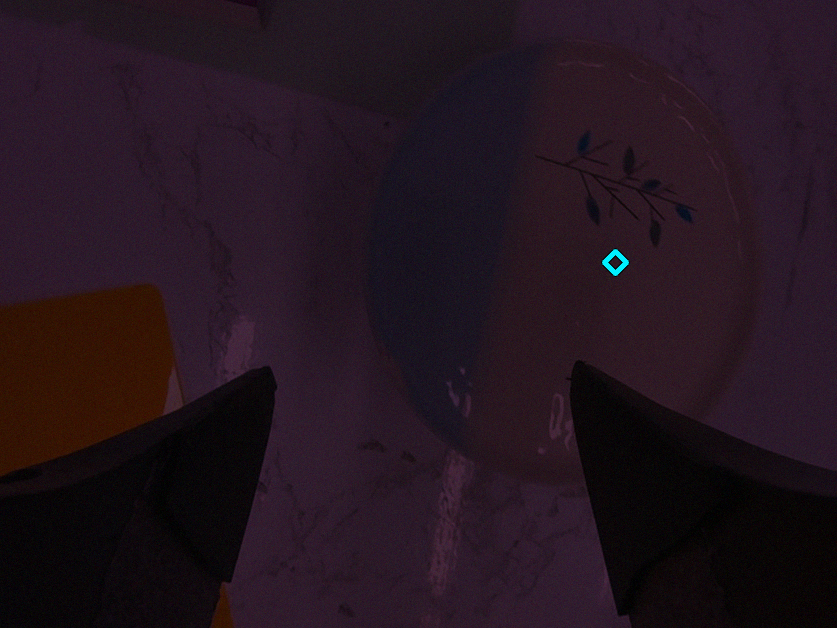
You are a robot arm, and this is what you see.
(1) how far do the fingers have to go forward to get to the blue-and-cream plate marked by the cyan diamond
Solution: About 98 mm.
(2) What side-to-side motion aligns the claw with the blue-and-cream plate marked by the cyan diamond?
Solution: Right 94 mm.
